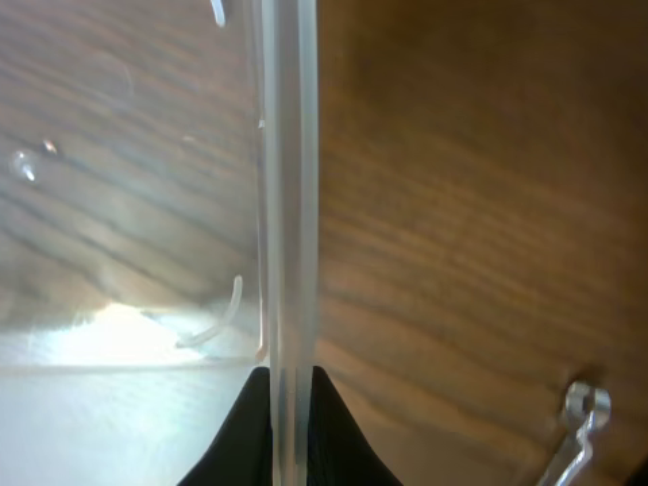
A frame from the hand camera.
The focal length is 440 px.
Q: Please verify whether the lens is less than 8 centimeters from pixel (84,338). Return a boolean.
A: false
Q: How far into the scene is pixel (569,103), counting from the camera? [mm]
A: about 175 millimeters
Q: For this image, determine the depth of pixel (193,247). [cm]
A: about 17.7 centimeters
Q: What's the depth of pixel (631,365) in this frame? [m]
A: about 0.216 meters
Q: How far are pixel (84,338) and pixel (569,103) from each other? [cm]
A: about 22.1 centimeters
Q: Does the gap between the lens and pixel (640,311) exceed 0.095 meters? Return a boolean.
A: true
